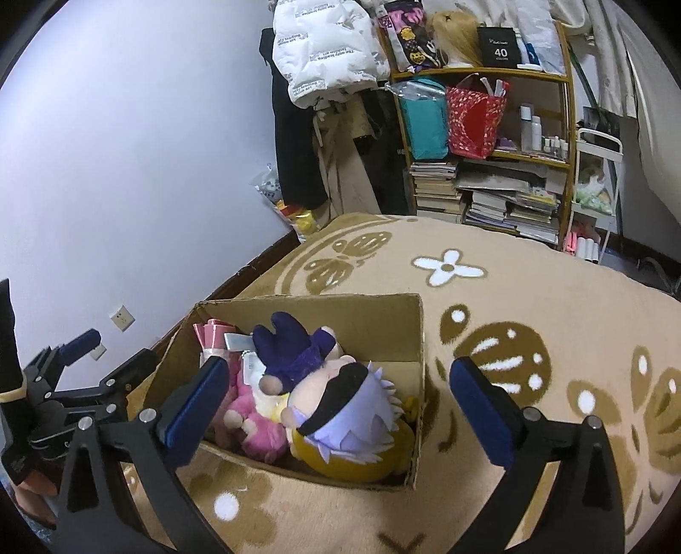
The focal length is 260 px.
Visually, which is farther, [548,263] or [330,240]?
[330,240]

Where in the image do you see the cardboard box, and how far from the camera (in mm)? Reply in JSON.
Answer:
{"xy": [383, 323], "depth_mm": 229}

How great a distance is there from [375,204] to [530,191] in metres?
0.673

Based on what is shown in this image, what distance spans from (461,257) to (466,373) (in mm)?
335

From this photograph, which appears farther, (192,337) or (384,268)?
(384,268)

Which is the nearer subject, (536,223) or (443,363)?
(443,363)

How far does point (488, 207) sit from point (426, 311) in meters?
0.841

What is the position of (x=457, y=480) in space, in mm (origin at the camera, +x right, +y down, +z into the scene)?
(106, 177, 168)

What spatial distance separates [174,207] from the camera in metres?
0.896

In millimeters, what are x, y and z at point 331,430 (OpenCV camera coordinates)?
(-4, 79, 126)

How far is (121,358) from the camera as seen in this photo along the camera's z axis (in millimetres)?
835

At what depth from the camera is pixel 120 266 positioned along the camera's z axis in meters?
0.780

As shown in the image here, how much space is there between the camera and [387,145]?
1045mm

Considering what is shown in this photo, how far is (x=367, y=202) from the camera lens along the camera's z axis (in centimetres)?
111.5

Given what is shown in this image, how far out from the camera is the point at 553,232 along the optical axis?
787mm

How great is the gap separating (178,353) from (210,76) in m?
1.180

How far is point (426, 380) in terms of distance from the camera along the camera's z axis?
0.835ft

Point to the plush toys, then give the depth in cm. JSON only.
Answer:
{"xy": [340, 404], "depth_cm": 13.4}

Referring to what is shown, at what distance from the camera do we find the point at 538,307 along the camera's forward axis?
10.65 inches

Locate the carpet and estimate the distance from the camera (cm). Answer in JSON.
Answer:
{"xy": [510, 298], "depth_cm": 29.5}
